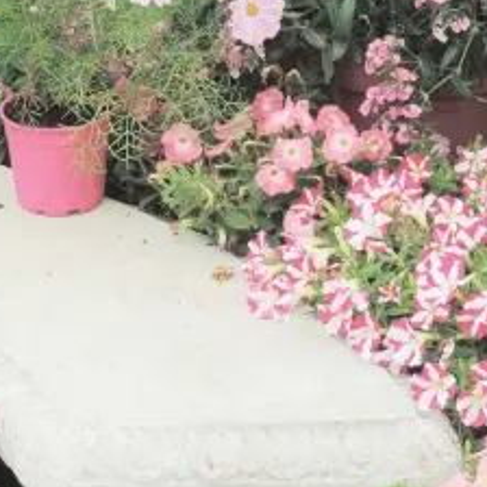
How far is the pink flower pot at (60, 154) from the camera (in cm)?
325.2
